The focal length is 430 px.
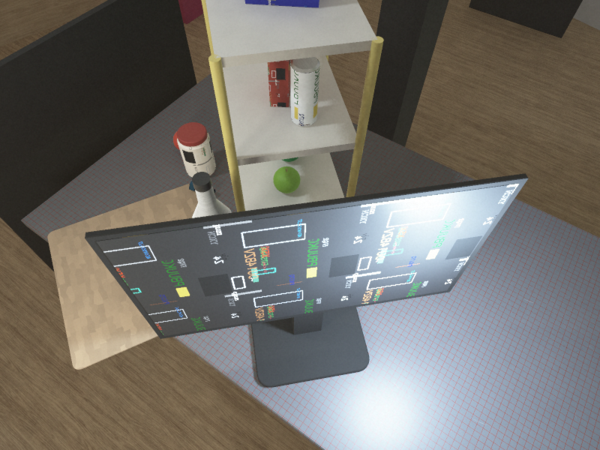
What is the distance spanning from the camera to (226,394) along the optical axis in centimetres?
165.7

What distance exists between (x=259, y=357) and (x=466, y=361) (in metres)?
0.41

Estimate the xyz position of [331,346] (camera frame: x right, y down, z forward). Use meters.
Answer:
(0.061, 0.239, 0.849)

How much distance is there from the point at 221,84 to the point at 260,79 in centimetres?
30.9

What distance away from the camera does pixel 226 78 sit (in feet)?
3.13

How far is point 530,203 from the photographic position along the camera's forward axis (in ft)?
7.18

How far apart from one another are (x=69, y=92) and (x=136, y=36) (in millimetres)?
255

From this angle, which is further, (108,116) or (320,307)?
(108,116)

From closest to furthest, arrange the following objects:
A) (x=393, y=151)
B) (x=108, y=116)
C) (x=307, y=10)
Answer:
(x=307, y=10)
(x=393, y=151)
(x=108, y=116)

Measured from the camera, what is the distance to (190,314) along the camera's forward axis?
674 mm

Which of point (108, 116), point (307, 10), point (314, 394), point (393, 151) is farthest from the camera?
point (108, 116)

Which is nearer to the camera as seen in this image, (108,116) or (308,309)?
(308,309)

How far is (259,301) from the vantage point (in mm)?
680

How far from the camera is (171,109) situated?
1.24 m

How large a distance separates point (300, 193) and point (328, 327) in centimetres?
34.1

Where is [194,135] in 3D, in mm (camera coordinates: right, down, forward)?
(-245, -209, 1003)

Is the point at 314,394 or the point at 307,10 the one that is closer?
the point at 307,10

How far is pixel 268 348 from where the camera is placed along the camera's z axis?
84.5cm

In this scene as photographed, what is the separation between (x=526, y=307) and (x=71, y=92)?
48.73 inches

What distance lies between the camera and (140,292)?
588mm

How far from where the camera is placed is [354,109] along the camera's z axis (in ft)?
8.44

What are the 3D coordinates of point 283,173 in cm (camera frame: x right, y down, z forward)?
(-4.0, -12.0, 101.0)

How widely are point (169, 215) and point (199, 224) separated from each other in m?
0.58
